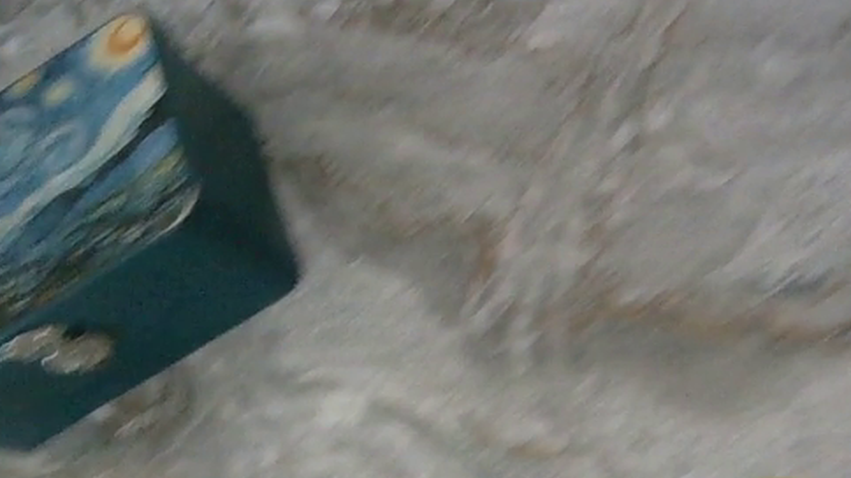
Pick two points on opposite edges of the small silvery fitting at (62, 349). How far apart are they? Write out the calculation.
True size ~ 3.6 cm
Edges: (10, 340), (107, 358)
Apparent size = sqrt((107 - 10)**2 + (358 - 340)**2) = 99 px
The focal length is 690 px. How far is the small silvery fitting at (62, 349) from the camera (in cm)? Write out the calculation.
Distance = focal length * true size / apparent size = 690 * 3.6 / 99 = 25.1 cm
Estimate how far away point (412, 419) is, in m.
0.270
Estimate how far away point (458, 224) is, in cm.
29.9
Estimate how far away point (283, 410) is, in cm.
28.8
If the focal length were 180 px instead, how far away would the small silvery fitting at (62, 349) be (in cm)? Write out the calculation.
Distance = focal length * true size / apparent size = 180 * 3.6 / 99 = 6.5 cm
